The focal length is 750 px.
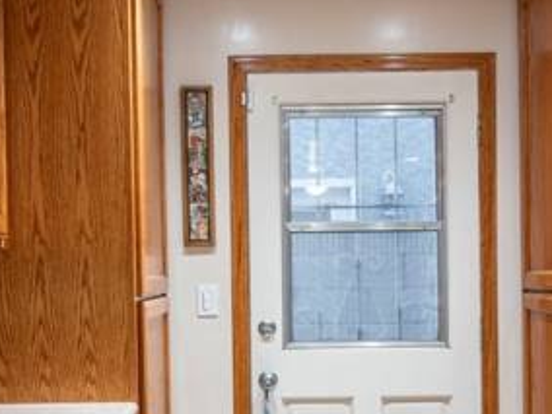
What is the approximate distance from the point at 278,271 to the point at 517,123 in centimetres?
98

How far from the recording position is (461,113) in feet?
8.72

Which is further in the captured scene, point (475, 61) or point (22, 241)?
point (475, 61)

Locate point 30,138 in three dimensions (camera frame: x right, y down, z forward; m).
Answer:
(-0.65, -0.17, 2.04)

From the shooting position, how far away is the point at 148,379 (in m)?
2.12

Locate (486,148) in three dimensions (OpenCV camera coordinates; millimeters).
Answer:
(731, -195, 2643)

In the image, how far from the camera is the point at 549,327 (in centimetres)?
237

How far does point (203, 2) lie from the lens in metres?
2.69

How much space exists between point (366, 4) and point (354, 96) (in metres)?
0.32

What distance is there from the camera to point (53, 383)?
1.97m

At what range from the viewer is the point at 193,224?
2.60 m

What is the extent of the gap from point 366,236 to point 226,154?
567 millimetres

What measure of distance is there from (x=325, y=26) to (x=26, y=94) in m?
1.10

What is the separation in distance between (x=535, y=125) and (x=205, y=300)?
4.12ft

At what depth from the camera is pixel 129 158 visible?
2.05 meters

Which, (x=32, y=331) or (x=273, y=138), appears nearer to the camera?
(x=32, y=331)

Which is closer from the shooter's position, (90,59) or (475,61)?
(90,59)

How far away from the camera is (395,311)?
8.66 ft

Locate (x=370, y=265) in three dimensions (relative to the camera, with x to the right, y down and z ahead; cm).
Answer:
(33, 21, 265)

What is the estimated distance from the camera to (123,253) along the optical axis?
2014mm

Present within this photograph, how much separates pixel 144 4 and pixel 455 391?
1.63m
